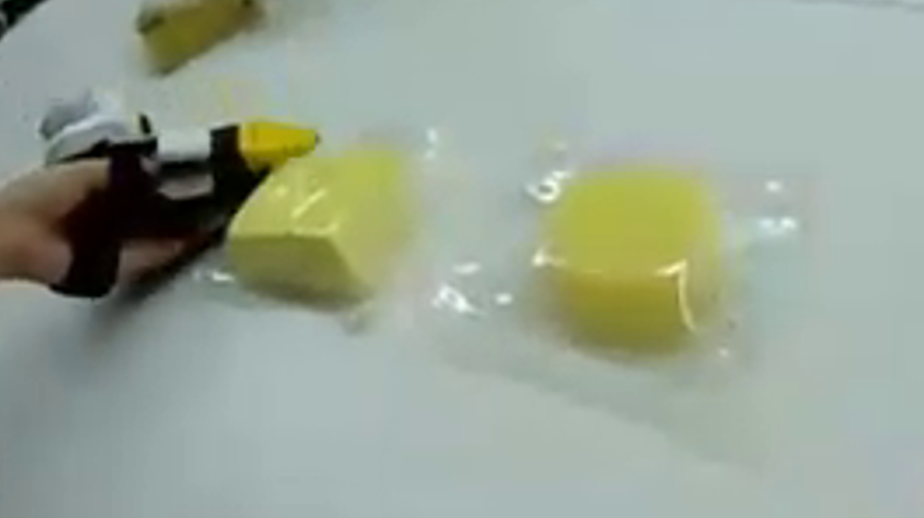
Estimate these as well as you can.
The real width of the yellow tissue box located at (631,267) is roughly 77 mm.
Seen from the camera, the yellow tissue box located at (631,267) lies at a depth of 290 mm.
